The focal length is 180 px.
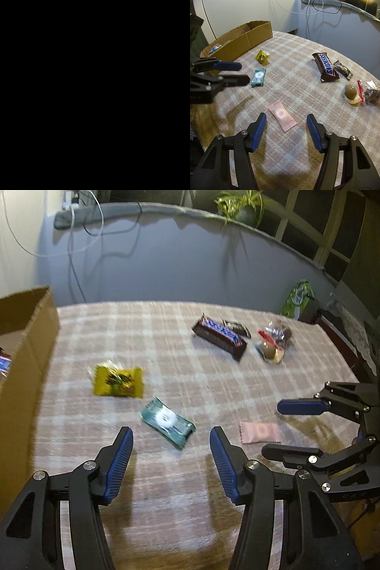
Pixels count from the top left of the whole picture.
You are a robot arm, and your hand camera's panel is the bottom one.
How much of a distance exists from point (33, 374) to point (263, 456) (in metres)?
0.225

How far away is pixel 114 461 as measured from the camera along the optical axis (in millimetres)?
76

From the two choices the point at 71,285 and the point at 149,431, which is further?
the point at 71,285

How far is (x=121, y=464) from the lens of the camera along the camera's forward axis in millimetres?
83

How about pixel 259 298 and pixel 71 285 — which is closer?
pixel 71 285

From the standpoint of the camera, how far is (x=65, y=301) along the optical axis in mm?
545

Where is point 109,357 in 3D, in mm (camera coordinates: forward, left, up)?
(184, 88, 26)

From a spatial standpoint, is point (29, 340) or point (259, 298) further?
point (259, 298)

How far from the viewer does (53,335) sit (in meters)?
0.171

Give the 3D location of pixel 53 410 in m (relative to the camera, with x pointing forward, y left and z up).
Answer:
(0.129, 0.125, -0.029)

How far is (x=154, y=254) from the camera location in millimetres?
531

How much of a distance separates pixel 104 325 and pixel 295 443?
0.279m

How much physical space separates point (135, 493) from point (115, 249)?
68.5 centimetres

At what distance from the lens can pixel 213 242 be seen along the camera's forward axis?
53.7 cm

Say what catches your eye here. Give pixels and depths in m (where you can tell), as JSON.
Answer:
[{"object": "cardboard box", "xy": [26, 377], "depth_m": 0.105}, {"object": "green bag", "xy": [300, 299], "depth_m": 0.740}, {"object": "teal candy packet", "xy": [166, 422], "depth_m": 0.150}, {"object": "yellow packet", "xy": [119, 381], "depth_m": 0.155}, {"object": "plant", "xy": [242, 204]}]

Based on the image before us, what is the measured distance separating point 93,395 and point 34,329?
0.090 meters

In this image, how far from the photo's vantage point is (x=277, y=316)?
0.364 m

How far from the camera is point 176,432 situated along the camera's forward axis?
146mm
